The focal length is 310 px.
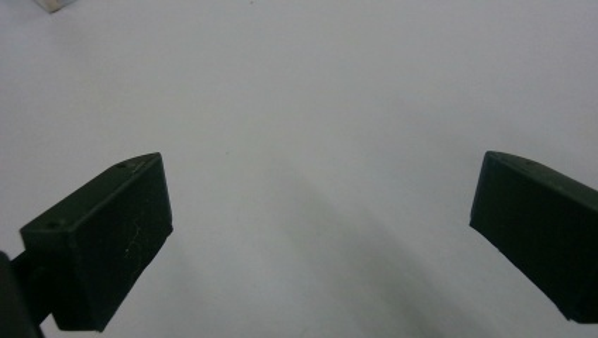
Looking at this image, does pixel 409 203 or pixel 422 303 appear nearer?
pixel 422 303

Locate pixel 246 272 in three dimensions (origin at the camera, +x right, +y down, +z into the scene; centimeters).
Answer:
(-2.4, 4.7, 14.0)

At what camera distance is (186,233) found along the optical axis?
0.154 m

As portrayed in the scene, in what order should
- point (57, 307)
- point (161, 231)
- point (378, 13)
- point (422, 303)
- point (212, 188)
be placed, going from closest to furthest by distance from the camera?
1. point (57, 307)
2. point (161, 231)
3. point (422, 303)
4. point (212, 188)
5. point (378, 13)

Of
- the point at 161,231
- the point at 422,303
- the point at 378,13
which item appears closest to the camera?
the point at 161,231

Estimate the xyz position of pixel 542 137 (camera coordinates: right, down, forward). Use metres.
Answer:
(0.127, -0.017, 0.158)

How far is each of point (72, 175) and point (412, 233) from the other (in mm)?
194

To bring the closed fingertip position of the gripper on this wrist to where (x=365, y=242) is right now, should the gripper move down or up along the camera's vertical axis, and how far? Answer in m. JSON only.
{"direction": "down", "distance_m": 0.025}

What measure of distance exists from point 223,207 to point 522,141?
0.522 ft

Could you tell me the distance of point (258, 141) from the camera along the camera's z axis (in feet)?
0.587

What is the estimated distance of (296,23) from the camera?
23.3cm

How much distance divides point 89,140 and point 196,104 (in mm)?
72

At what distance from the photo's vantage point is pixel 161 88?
8.41 inches

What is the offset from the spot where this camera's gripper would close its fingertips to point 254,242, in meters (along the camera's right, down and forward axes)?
(-0.030, 0.027, 0.035)

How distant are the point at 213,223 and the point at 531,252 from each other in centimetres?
12.9

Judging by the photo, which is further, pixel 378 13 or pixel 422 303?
pixel 378 13

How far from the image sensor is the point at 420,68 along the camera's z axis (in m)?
0.194

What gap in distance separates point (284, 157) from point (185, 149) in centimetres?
6.0

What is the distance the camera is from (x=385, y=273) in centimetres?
13.3

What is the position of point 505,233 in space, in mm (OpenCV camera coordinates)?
(55, 17, 81)

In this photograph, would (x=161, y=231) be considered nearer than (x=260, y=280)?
Yes

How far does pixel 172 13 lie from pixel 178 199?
18.5 centimetres

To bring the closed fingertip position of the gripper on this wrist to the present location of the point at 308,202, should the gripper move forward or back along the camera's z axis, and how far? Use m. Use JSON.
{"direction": "forward", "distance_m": 0.043}

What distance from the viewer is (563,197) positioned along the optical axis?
6.5 cm

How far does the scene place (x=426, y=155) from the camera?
0.527 feet

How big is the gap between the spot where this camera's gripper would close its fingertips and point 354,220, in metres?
0.043

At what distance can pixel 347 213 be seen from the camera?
149mm
